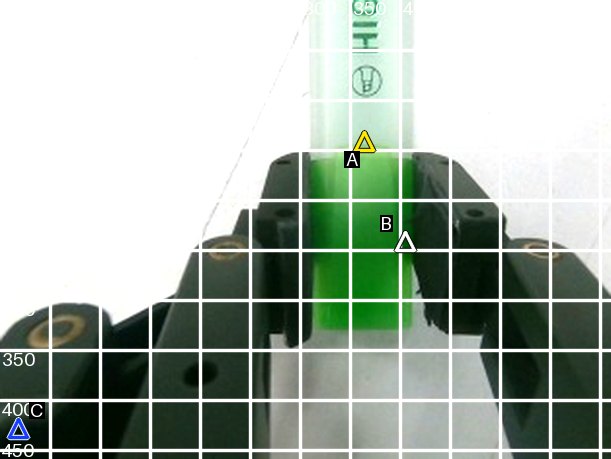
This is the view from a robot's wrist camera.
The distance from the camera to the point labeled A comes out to nine centimetres.
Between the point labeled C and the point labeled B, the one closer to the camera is the point labeled C.
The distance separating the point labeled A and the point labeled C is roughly eight centimetres.
